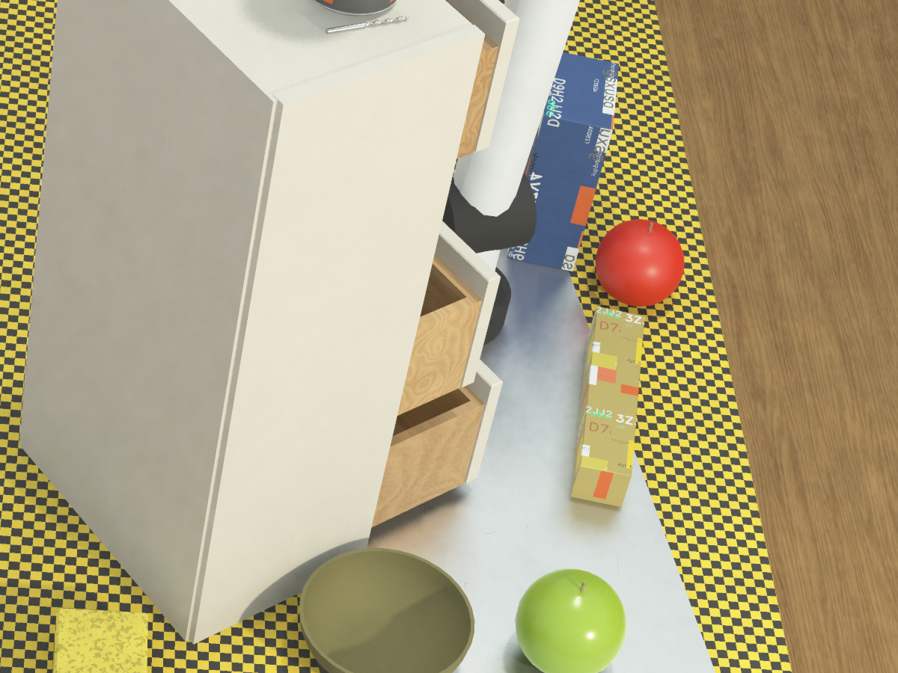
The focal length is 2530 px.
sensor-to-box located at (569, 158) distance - 7 feet.
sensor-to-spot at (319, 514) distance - 6 feet.
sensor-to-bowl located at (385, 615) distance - 6 feet.
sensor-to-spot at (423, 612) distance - 6 feet.
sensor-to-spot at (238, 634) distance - 6 feet.
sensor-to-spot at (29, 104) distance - 8 feet.
